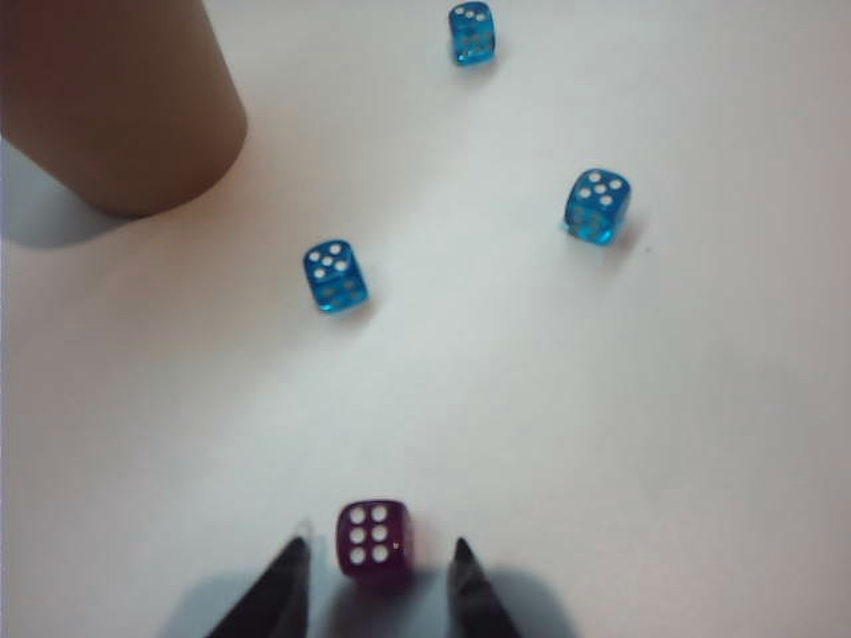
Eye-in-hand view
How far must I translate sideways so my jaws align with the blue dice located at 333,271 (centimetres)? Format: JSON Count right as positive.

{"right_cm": -1.4}

